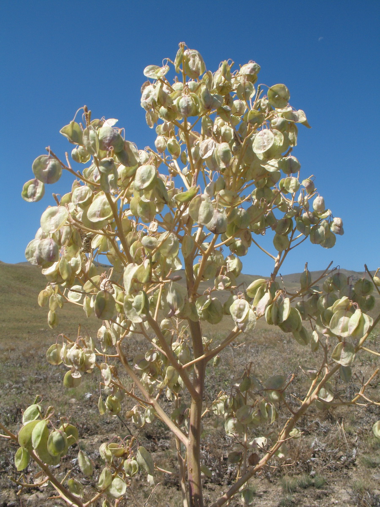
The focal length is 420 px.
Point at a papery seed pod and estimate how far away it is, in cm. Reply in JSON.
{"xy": [26, 434], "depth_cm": 37.1}
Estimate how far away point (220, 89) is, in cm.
45.8
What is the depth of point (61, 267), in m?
0.398
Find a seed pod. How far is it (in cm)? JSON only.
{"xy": [39, 433], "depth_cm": 36.3}
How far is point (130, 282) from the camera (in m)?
0.356
